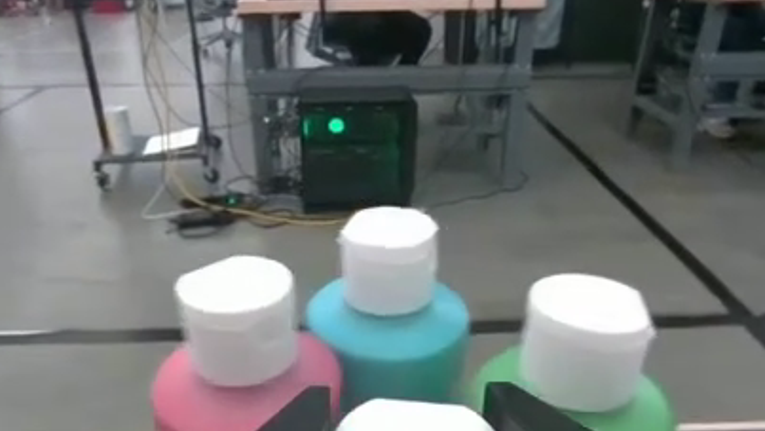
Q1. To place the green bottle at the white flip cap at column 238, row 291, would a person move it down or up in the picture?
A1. Up.

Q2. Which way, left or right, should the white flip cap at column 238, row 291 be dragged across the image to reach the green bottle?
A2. Right.

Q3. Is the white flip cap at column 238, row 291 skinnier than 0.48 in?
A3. No.

